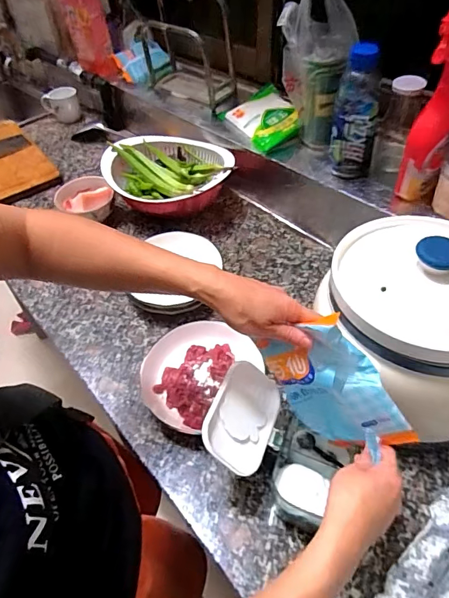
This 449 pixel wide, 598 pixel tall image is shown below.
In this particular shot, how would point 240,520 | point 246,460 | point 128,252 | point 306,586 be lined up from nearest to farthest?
1. point 306,586
2. point 128,252
3. point 246,460
4. point 240,520

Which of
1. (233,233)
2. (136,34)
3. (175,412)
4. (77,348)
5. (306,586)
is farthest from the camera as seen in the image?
(136,34)

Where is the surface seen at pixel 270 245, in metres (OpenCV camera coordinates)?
(0.088, -0.107, 0.815)

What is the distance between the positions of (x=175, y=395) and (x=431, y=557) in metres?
0.339

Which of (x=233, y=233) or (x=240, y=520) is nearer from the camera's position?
(x=240, y=520)

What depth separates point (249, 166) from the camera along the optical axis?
895 millimetres

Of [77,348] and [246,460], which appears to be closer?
[246,460]

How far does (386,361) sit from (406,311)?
58 mm

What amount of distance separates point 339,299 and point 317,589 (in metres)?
0.260

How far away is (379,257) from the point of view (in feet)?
1.646

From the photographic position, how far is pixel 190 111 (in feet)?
3.025

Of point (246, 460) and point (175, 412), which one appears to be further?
point (175, 412)

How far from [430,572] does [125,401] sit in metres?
0.406

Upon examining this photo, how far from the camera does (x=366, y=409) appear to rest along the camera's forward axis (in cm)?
43.3

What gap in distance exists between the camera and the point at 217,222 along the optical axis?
0.861m

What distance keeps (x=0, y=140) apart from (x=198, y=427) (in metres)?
0.979

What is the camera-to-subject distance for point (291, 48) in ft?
2.203

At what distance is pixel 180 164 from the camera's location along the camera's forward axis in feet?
2.726

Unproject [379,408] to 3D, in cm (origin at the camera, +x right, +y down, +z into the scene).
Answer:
(15.0, 10.4, 42.9)

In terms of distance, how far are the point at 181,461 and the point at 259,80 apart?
2.727 ft

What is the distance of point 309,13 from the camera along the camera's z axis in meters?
0.643

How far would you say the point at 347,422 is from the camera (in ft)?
1.505

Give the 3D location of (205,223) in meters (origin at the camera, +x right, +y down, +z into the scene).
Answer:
(-0.041, -0.160, 0.859)
